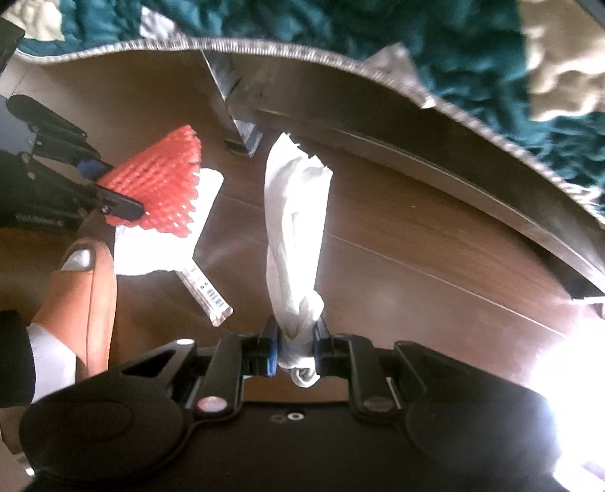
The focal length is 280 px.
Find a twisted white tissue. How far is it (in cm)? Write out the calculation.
Location: (297, 181)
Opposite edges: (286, 369), (300, 149)
Size in the image = sqrt((300 - 286)^2 + (369 - 149)^2) = 220 px
Actual size: about 9.9 cm
Distance = focal length * actual size / size in the image = 280 * 9.9 / 220 = 12.6 cm
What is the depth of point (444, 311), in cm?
28.0
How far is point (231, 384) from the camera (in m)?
0.06
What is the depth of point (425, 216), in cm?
28.9
